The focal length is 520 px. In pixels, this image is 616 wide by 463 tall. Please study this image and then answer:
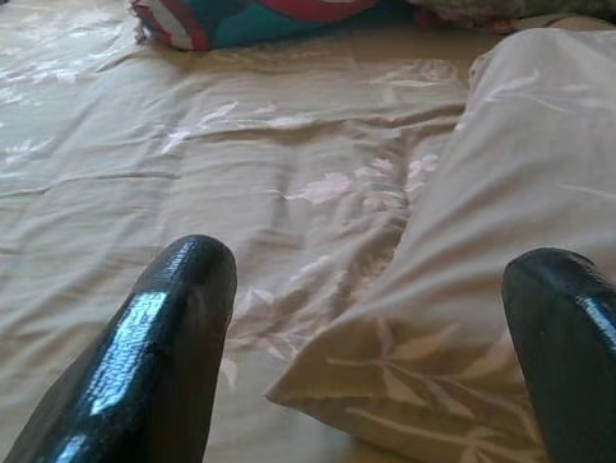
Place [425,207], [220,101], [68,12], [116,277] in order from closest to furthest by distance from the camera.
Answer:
[425,207] → [116,277] → [220,101] → [68,12]

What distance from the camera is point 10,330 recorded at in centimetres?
44.7

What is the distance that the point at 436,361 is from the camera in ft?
1.000

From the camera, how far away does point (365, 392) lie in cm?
33.1

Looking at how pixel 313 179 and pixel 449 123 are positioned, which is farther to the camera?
pixel 449 123

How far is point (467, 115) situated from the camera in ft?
1.857

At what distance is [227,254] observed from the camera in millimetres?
102

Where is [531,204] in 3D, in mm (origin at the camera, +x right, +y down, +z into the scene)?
(171, -20, 380)

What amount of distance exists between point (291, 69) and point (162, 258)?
0.771m

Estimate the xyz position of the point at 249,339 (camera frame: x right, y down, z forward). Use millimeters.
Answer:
(-49, 92, 427)

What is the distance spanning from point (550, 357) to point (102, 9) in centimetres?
115.9

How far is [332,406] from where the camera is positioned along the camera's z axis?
33.9cm

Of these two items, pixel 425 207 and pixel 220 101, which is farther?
pixel 220 101

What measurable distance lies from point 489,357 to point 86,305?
35.1cm

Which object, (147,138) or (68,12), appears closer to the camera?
(147,138)

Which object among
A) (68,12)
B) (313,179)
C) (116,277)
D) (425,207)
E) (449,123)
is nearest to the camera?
(425,207)

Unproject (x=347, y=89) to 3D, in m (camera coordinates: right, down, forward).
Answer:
(0.060, -0.210, 0.764)

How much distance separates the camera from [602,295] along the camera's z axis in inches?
2.88

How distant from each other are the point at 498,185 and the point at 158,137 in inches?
18.05

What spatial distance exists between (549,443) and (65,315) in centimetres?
45.1

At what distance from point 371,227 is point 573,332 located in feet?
1.498

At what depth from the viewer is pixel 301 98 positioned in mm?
748

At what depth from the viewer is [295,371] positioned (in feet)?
1.089
